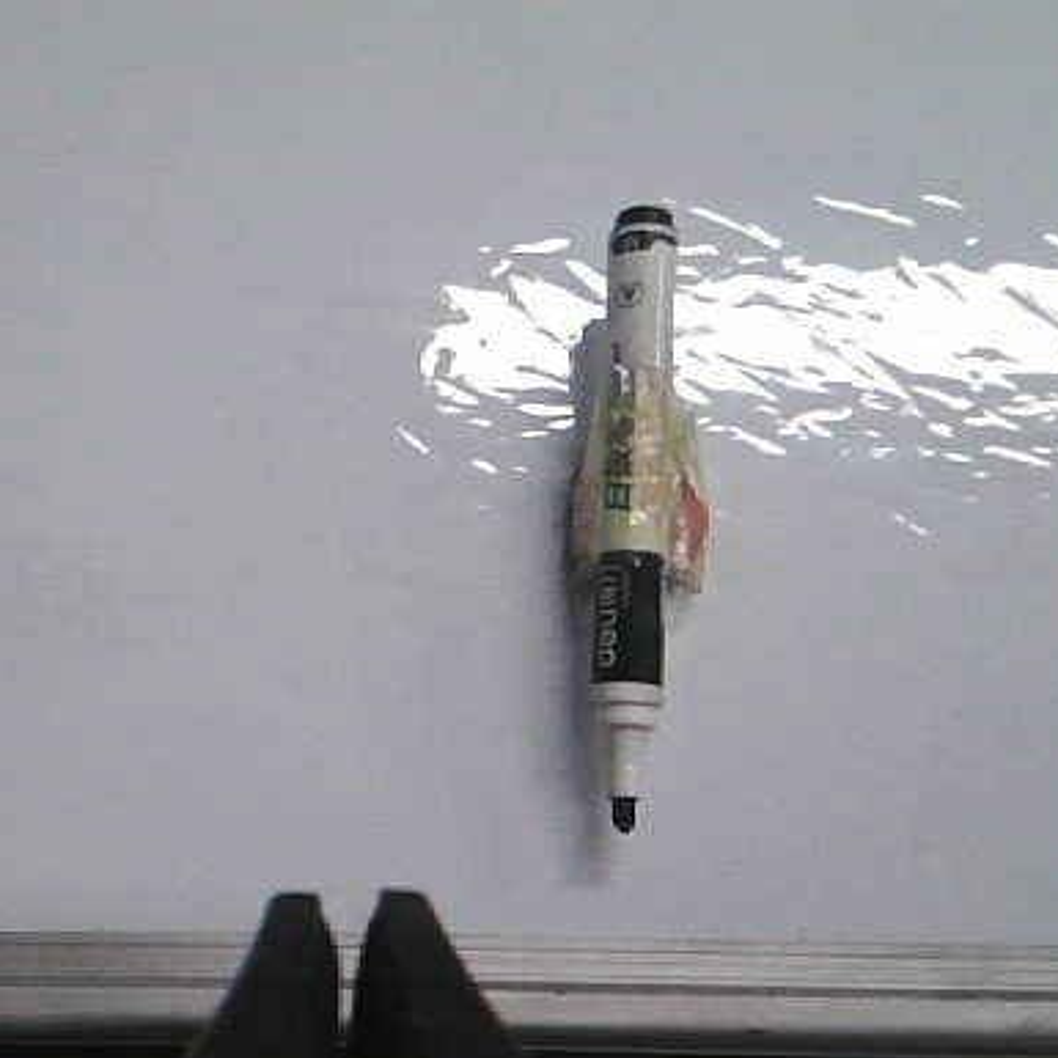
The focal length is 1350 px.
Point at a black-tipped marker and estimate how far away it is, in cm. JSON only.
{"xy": [633, 523], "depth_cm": 28.5}
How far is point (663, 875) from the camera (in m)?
0.29
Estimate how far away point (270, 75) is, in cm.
34.5
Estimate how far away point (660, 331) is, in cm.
29.5
